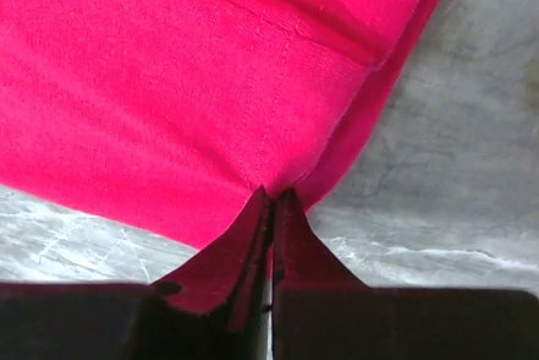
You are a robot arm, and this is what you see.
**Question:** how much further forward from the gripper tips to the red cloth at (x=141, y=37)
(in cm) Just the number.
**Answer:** 1.2

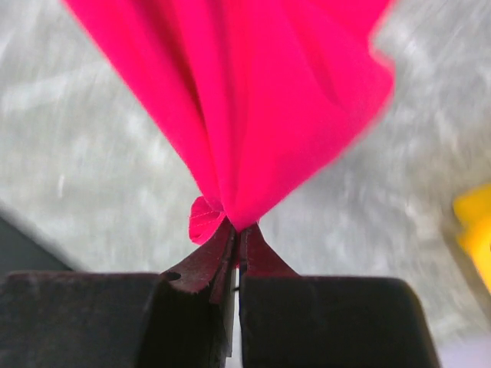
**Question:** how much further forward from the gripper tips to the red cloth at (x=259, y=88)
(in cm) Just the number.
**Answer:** 8.9

